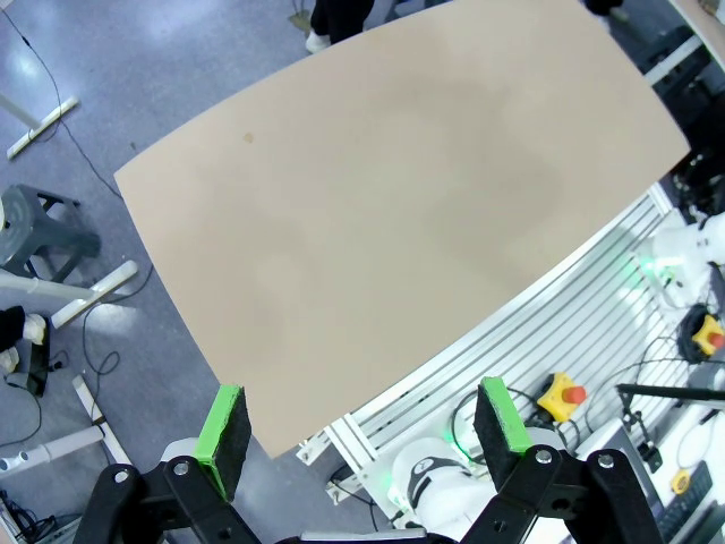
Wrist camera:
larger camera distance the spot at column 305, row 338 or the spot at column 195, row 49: spot at column 195, row 49
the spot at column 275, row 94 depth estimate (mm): 710
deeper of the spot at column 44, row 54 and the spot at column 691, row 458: spot at column 44, row 54
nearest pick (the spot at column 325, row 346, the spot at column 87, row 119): spot at column 325, row 346
